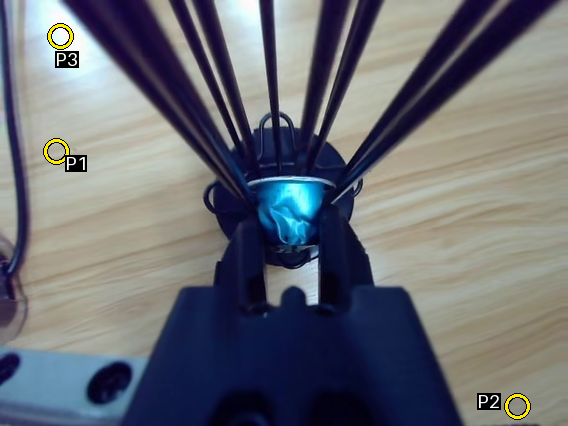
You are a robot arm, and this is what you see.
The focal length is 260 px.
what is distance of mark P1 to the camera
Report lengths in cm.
~21.0 cm
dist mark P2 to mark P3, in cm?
~49.4 cm
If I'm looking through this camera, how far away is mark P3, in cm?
~21.7 cm
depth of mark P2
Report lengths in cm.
~20.6 cm
